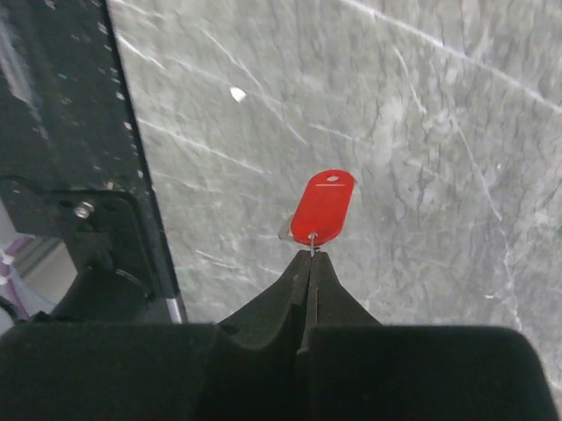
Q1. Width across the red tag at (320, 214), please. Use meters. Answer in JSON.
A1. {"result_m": 0.021}

